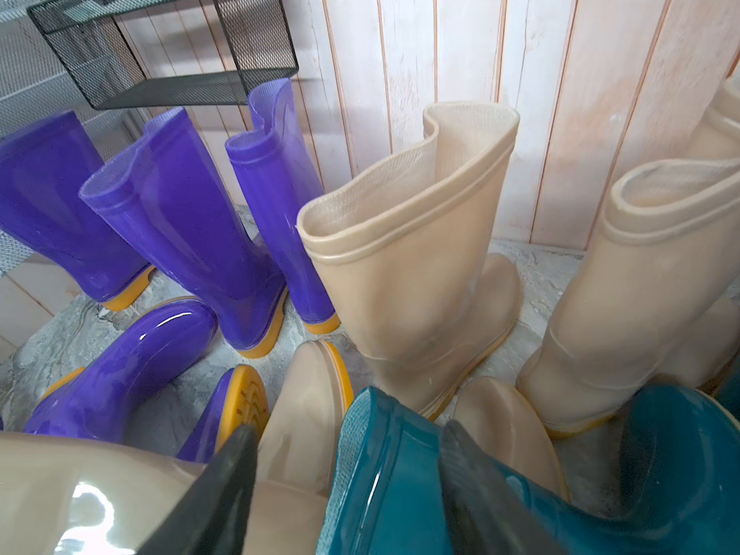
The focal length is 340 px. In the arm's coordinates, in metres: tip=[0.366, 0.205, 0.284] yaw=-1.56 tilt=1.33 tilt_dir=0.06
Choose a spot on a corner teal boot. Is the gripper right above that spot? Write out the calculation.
Corner teal boot: at (705, 501)
Going straight down, the gripper lands at: (397, 534)
Offset right in the image ≈ 0.187 m
Offset up in the image ≈ 0.027 m
Image right, in the arm's axes = (cos(yaw), sin(yaw)) = (cos(-1.56), sin(-1.56)) = (0.011, -1.000)
Image up, in the arm's axes = (-sin(yaw), cos(yaw)) = (1.000, 0.011)
Move = offset right · image right + offset up · image up = 0.187 · (0.011, -1.000) + 0.027 · (1.000, 0.011) = (0.029, -0.187) m
New position = tip + move = (0.366, 0.205) + (0.029, -0.187) = (0.395, 0.018) m
Length of the move = √(0.029² + (-0.187)²) = 0.189 m
Lined up (within 0.02 m)? 0.189 ≥ 0.02, so no
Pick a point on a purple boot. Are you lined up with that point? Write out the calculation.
Purple boot: at (157, 193)
Going straight down, the gripper lands at: (397, 534)
Offset right in the image ≈ -0.202 m
Offset up in the image ≈ 0.244 m
Image right, in the arm's axes = (cos(yaw), sin(yaw)) = (cos(-1.56), sin(-1.56)) = (0.011, -1.000)
Image up, in the arm's axes = (-sin(yaw), cos(yaw)) = (1.000, 0.011)
Move = offset right · image right + offset up · image up = -0.202 · (0.011, -1.000) + 0.244 · (1.000, 0.011) = (0.242, 0.205) m
New position = tip + move = (0.366, 0.205) + (0.242, 0.205) = (0.608, 0.410) m
Length of the move = √(0.242² + 0.205²) = 0.317 m
Lined up (within 0.02 m)? 0.317 ≥ 0.02, so no
